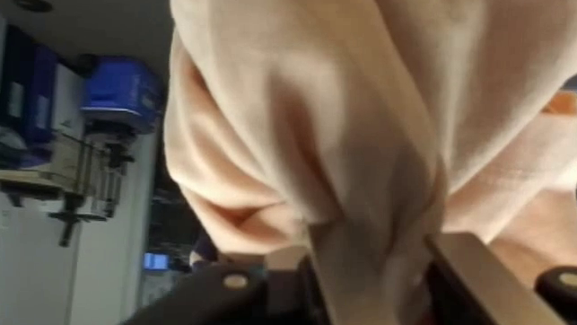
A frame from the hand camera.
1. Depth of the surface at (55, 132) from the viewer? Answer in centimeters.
About 436.2 cm.
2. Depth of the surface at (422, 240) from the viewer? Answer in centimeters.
About 12.6 cm.
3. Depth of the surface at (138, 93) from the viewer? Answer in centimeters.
About 441.6 cm.
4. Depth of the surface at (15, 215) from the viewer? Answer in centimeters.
About 456.3 cm.
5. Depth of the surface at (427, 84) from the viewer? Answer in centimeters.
About 13.2 cm.
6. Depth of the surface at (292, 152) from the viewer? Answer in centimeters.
About 12.9 cm.
